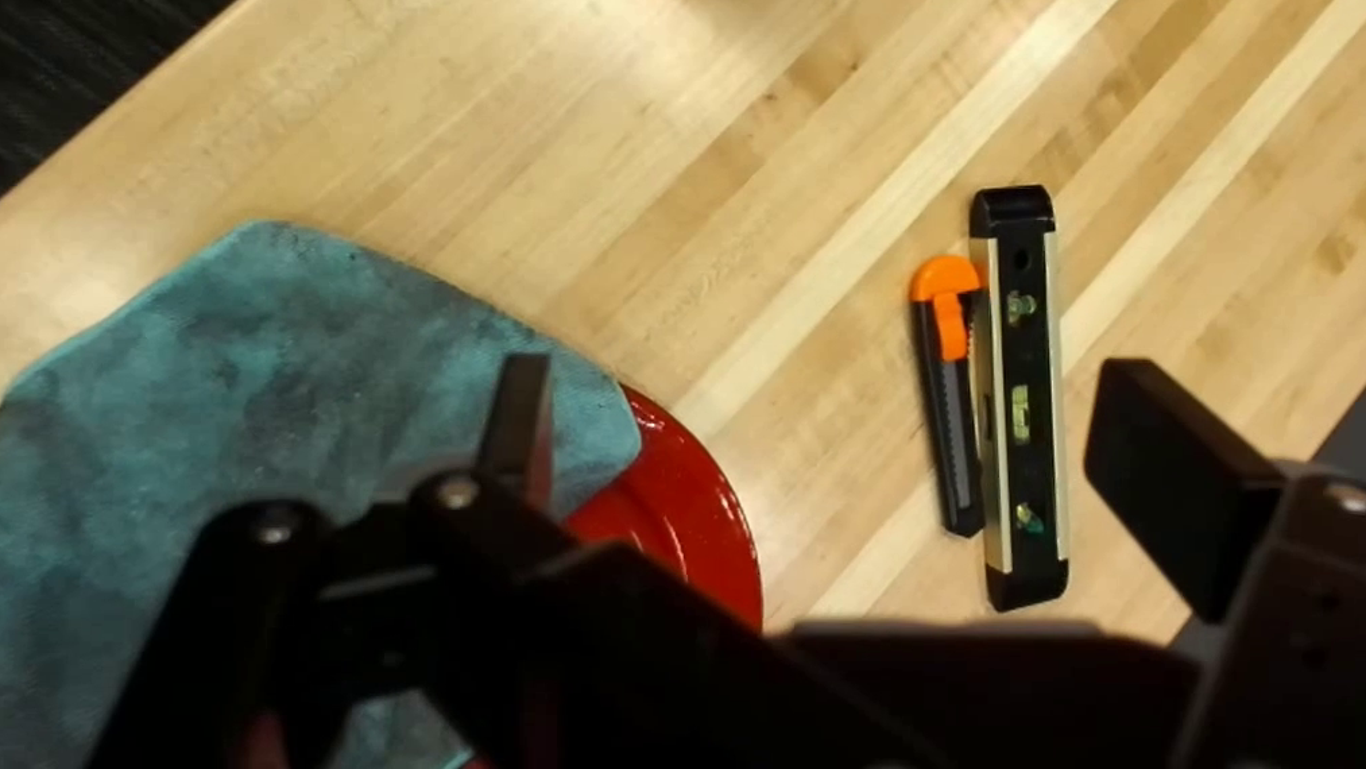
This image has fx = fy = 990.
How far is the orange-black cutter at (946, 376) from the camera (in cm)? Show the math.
True size ≈ 14.4 cm
Endpoints: (944, 257), (949, 530)
Apparent size = sqrt((949 - 944)^2 + (530 - 257)^2) = 273 px
Depth = focal length * true size / apparent size = 990 * 14.4 / 273 = 52.2 cm
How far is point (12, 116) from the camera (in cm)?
122.9
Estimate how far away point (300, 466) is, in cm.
39.3
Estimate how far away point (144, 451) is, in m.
0.390
